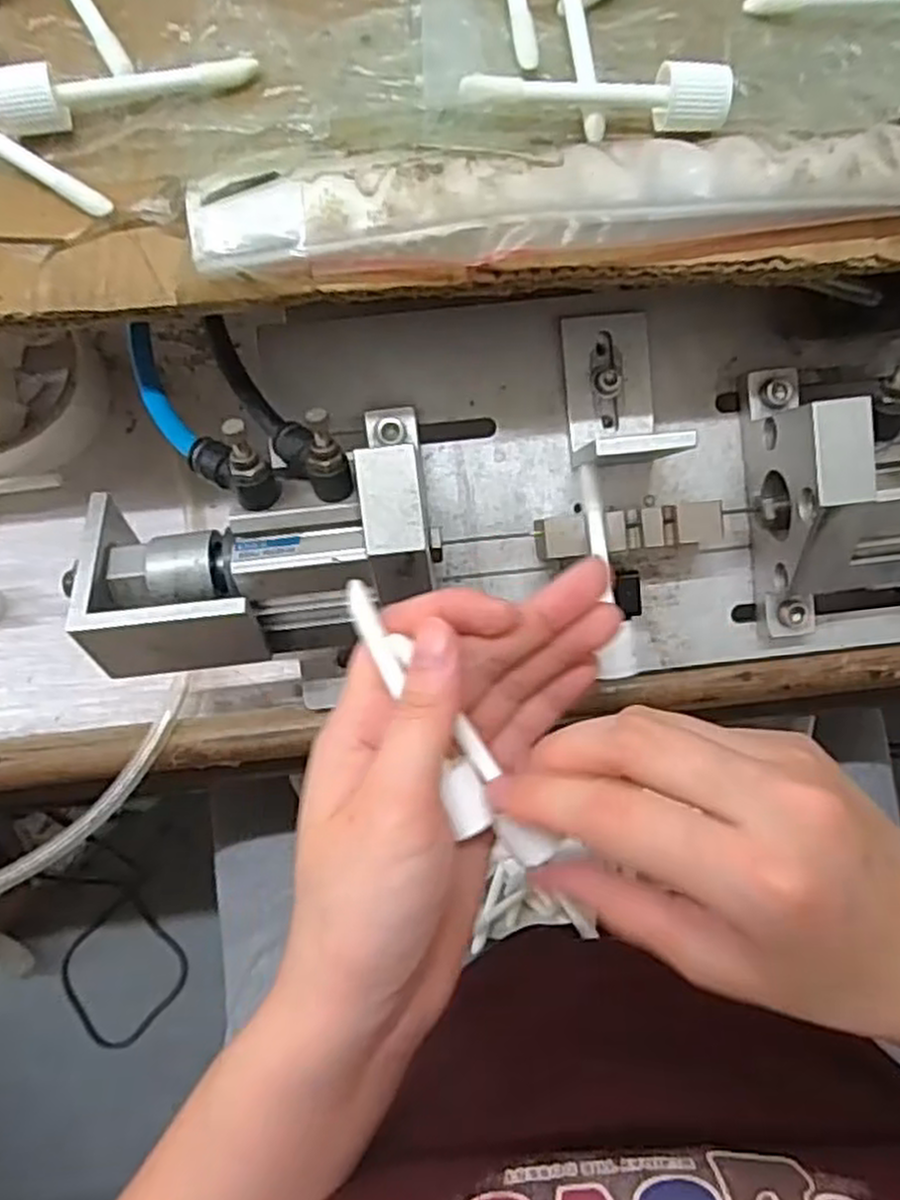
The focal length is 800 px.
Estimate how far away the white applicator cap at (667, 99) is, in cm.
24.8
